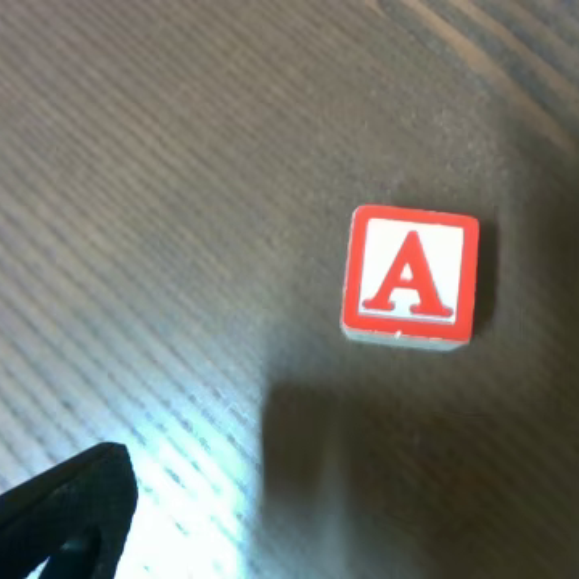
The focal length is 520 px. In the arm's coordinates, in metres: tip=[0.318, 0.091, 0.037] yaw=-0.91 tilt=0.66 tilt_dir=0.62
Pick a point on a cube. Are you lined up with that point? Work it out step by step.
Cube: pixel (414, 248)
Where the gripper would land if lowered straight down: (359, 449)
Error right in the picture ≈ 0.012 m
Error up in the picture ≈ 0.048 m
Picture right, in the arm's axes = (cos(yaw), sin(yaw)) = (cos(-0.91), sin(-0.91)) = (0.614, -0.790)
Picture up, in the arm's axes = (-sin(yaw), cos(yaw)) = (0.790, 0.614)
Move = error right * picture right + error up * picture up = 0.012 * (0.614, -0.790) + 0.048 * (0.790, 0.614) = (0.045, 0.020) m
Goal = tip + move = (0.318, 0.091) + (0.045, 0.020) = (0.363, 0.111) m
Distance to move = sqrt(0.045^2 + 0.020^2) = 0.049 m
Lined up (within 0.02 m)? 0.049 >= 0.02, so no
